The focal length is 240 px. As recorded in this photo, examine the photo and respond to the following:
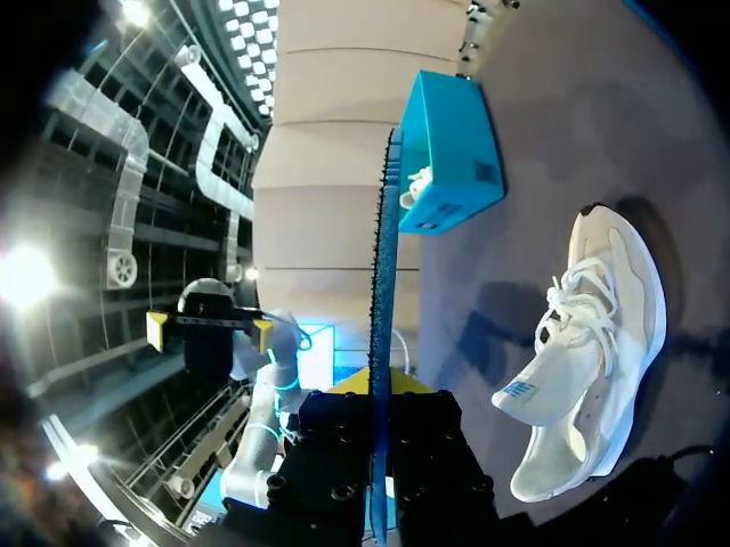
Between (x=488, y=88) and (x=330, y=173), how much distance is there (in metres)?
1.582

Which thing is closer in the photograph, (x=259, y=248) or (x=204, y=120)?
(x=259, y=248)

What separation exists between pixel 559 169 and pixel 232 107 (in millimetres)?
7542

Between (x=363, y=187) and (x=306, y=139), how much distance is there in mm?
741

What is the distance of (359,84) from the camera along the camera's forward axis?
1.613 meters

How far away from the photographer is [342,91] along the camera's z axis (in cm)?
164.7

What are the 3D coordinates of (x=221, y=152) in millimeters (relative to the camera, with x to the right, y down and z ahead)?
(-4278, -3458, 4728)

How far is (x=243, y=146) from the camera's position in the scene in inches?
212.76

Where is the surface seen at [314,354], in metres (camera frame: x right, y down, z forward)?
(-0.538, 0.601, 1.822)

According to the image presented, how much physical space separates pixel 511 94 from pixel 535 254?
0.964 feet

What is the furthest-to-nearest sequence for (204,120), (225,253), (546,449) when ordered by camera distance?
(225,253), (204,120), (546,449)

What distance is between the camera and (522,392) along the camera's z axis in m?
0.125

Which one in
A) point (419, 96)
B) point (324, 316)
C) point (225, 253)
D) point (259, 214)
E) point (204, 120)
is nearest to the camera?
point (419, 96)

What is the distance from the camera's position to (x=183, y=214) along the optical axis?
426.0cm

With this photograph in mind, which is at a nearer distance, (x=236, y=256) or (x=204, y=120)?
(x=204, y=120)

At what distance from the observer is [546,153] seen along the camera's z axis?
0.803 feet

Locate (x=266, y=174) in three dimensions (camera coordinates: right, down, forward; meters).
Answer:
(-0.930, -0.858, 1.657)

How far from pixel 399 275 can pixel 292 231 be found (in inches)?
37.50

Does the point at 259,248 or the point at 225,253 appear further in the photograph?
the point at 225,253

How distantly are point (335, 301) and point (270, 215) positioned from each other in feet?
2.950

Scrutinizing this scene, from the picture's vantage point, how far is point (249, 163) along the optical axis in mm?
5877

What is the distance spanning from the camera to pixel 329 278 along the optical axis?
1945 mm

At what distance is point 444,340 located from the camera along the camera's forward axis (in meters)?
0.670
